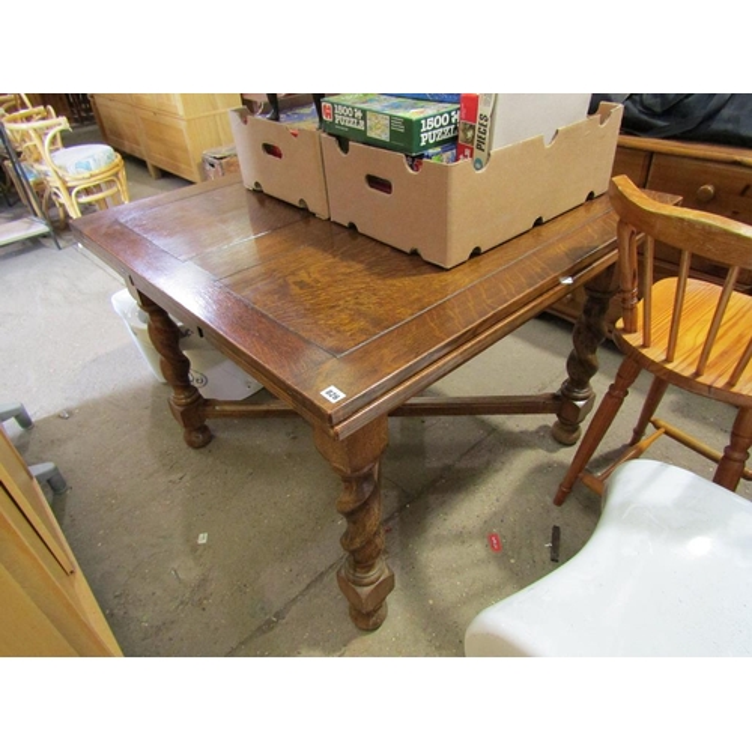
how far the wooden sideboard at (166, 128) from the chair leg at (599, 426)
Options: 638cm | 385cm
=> 385cm
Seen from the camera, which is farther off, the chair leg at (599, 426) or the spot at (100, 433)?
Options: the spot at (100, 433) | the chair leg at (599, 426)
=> the spot at (100, 433)
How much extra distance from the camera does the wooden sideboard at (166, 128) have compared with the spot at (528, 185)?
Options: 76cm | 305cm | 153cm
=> 305cm
